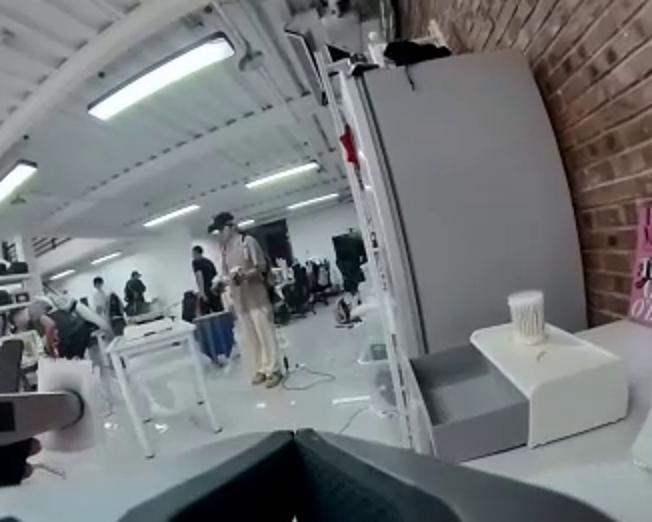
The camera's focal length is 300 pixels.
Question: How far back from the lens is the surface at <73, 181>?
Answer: 3.06 m

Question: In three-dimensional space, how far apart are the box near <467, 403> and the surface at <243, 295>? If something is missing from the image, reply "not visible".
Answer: 2.36 m

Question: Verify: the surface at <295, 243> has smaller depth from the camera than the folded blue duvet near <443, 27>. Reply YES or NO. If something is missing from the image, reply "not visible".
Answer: not visible

